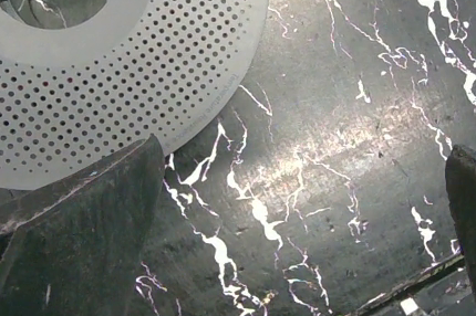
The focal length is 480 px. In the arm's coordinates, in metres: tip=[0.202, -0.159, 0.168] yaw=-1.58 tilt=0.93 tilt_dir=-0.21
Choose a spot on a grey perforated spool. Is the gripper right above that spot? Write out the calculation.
Grey perforated spool: pixel (4, 98)
Where the gripper would land: (238, 126)
Gap right in the image ≈ -0.111 m
Gap up in the image ≈ 0.016 m
Image right, in the arm's axes = (cos(yaw), sin(yaw)) = (cos(-1.58), sin(-1.58)) = (-0.009, -1.000)
Image up, in the arm's axes = (-sin(yaw), cos(yaw)) = (1.000, -0.009)
Move = gap right × image right + gap up × image up = -0.111 × (-0.009, -1.000) + 0.016 × (1.000, -0.009) = (0.017, 0.111) m
Goal = tip + move = (0.202, -0.159) + (0.017, 0.111) = (0.219, -0.048) m
Length of the move = √(0.017² + 0.111²) = 0.112 m
Lined up (within 0.02 m)? 0.112 ≥ 0.02, so no
